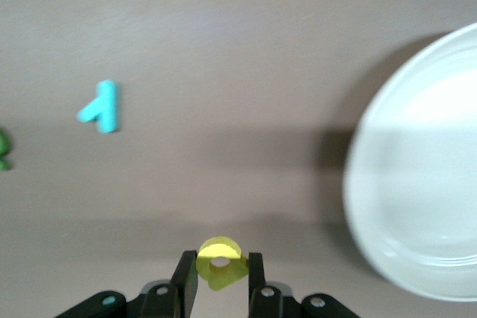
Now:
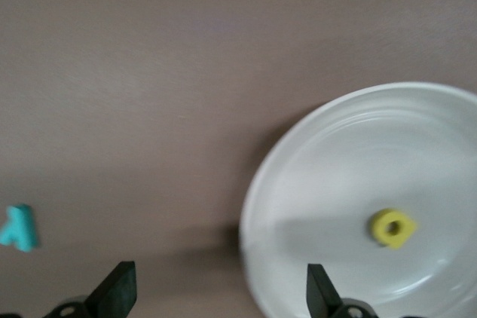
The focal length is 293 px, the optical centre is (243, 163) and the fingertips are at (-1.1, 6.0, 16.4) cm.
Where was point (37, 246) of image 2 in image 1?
[118, 130]
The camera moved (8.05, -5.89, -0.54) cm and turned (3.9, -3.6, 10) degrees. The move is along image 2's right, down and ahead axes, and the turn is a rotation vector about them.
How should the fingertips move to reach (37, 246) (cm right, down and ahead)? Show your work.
In image 1: (118, 130)
Lens distortion: small
Corrected for the turn = (118, 130) rotated by (-3.9, 3.6, -10) degrees = (137, 171)
Shift in x = 137 − 37 = 100 px
Pixels from centre = 137 − 243 = -106 px
Depth = (focal length × move right − pixels from centre × move ahead) / shift = (293 × 8.05 − (-106) × (-0.54)) / 100 = (2358.65 − 57.24) / 100 = 2301.41 / 100 = 23.0 cm
Right of the camera ≈ -16.4 cm
Down from the camera ≈ 6.6 cm
From the fingertips = (right, down, depth) − fingertips = (-16.4, 6.6, 23.0) − (-1.1, 6.0, 16.4) = (-15.3, 0.6, 6.6) cm
Between the fingers? no
